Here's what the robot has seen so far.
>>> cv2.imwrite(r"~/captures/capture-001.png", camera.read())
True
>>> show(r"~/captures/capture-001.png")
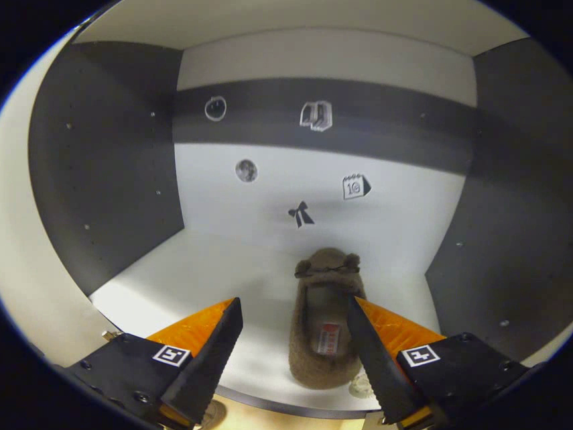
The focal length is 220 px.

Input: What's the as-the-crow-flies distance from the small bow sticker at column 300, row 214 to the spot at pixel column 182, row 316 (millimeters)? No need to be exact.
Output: Around 244 millimetres.
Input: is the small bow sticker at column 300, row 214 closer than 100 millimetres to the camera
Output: no
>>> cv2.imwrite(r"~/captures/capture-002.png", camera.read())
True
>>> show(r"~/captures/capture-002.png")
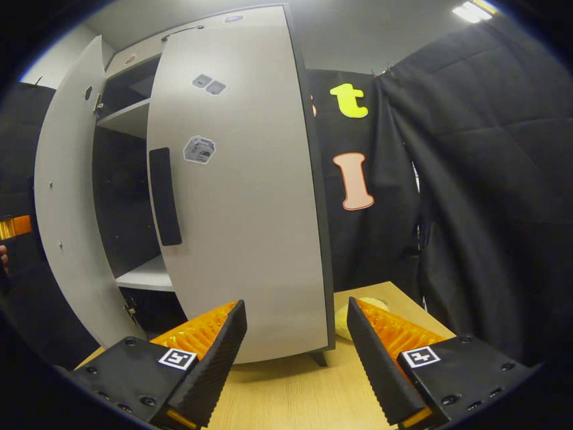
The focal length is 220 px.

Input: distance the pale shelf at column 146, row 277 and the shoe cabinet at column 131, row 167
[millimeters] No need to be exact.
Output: About 370 millimetres, straight-line.
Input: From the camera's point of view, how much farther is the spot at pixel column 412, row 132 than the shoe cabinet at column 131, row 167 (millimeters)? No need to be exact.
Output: by 347 millimetres
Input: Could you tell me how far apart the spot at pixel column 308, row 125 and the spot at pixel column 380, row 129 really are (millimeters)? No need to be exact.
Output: They're about 905 millimetres apart.
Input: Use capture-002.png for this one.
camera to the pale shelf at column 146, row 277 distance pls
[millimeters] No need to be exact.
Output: That's 393 millimetres.
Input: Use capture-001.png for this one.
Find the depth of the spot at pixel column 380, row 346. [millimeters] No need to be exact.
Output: 77 millimetres.
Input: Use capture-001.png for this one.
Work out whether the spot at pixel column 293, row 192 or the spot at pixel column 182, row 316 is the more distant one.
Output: The spot at pixel column 293, row 192 is farther.
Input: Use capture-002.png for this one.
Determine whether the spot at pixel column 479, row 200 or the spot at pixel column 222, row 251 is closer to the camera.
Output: The spot at pixel column 222, row 251 is in front.
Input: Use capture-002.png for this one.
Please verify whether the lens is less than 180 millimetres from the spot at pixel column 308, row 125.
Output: no
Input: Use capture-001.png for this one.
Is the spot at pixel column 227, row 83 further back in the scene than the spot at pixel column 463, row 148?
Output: yes
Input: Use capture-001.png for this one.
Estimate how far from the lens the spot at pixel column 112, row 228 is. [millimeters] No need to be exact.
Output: It's 250 millimetres away.
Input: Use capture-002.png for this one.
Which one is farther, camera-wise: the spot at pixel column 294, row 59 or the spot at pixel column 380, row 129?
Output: That's the spot at pixel column 380, row 129.
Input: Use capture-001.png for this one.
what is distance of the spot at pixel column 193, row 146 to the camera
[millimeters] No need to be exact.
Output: Maybe 337 millimetres.
